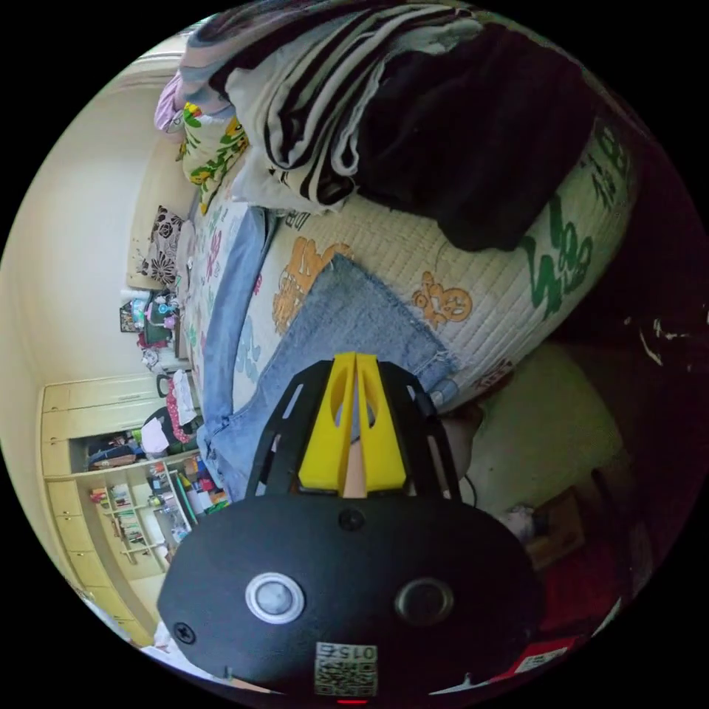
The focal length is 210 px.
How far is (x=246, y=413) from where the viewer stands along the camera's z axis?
1.782ft

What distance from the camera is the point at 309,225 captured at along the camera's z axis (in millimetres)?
329

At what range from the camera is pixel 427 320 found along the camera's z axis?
0.762ft

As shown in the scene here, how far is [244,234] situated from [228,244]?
20.2 cm

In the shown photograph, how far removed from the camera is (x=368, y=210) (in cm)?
25.6

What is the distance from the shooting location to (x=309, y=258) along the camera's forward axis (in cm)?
33.4

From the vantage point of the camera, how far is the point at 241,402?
0.600 meters

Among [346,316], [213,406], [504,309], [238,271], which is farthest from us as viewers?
[213,406]

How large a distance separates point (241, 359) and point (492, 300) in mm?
602

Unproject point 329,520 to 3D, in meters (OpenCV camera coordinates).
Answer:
(-0.007, 0.041, 0.044)

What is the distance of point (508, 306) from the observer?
185 mm

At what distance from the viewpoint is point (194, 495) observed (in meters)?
2.122

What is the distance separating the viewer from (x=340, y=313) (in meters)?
0.297

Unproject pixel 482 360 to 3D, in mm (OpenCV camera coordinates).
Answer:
(149, -1, 217)

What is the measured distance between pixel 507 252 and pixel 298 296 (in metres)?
0.328

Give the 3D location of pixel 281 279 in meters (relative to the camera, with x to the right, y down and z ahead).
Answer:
(-0.151, -0.165, 0.387)

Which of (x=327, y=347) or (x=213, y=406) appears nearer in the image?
(x=327, y=347)

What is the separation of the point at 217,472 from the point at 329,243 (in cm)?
113.6

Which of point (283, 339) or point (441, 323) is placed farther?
point (283, 339)

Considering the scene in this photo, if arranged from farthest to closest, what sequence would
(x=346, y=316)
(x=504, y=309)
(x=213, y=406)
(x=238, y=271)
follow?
(x=213, y=406)
(x=238, y=271)
(x=346, y=316)
(x=504, y=309)

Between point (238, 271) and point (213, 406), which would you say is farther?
point (213, 406)

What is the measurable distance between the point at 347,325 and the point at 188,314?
5.679 feet

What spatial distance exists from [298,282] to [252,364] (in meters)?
0.274
